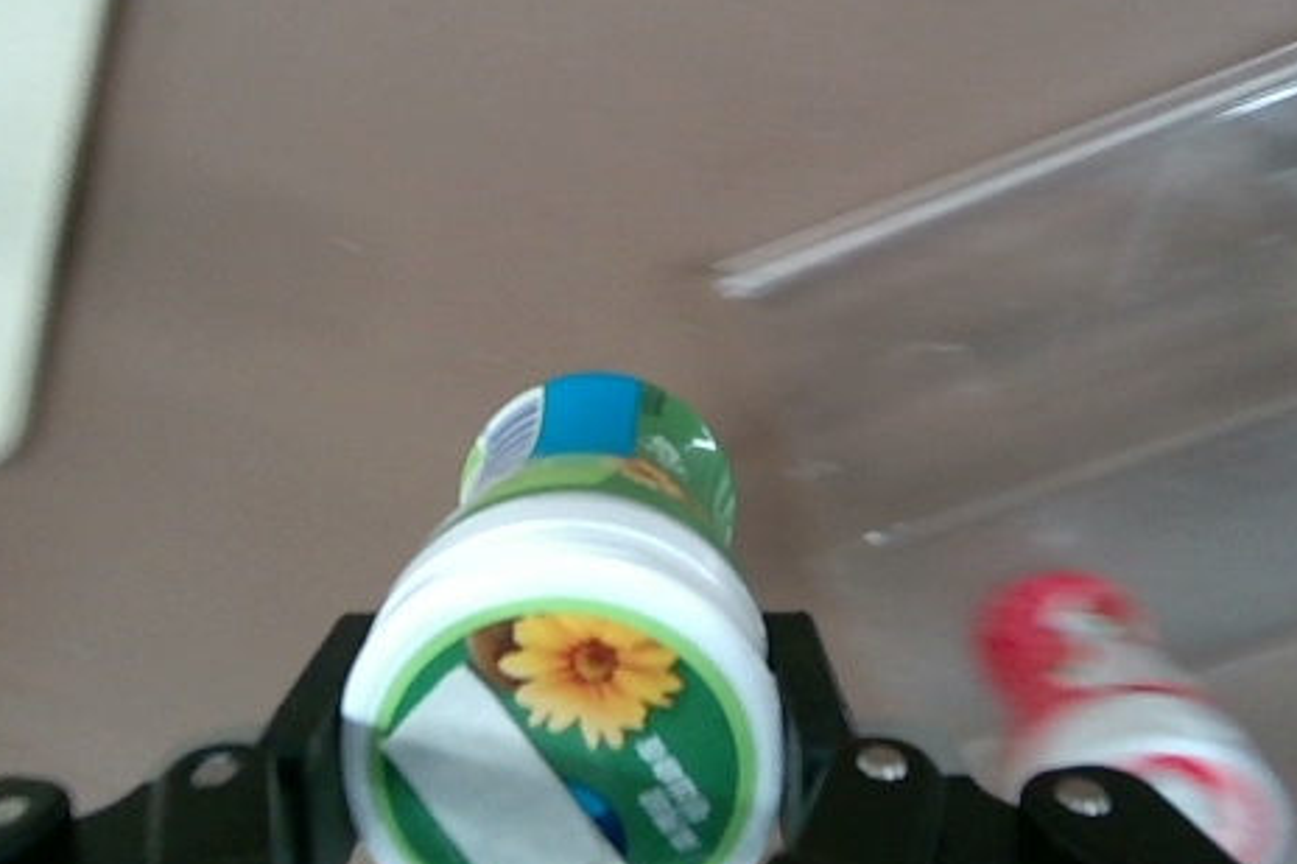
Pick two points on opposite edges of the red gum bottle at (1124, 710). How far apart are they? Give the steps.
Real span ≈ 8.6 cm
Endpoints: (976, 661), (1263, 756)
Apparent span = √((1263 − 976)² + (756 − 661)²) = 302 px
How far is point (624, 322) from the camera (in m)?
0.42
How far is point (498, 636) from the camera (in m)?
0.12
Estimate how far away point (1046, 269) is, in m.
0.40
